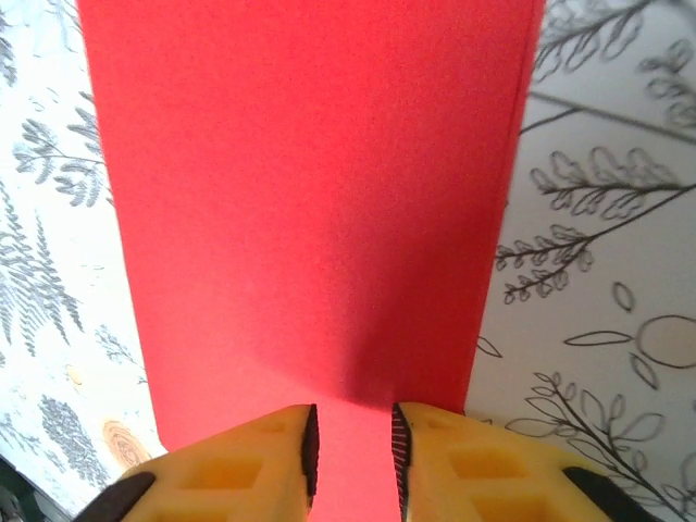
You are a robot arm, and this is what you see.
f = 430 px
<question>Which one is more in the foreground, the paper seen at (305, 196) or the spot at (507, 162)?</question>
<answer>spot at (507, 162)</answer>
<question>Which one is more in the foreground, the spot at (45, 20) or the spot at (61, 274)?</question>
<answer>spot at (45, 20)</answer>
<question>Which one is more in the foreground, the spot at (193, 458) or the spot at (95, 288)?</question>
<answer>spot at (193, 458)</answer>
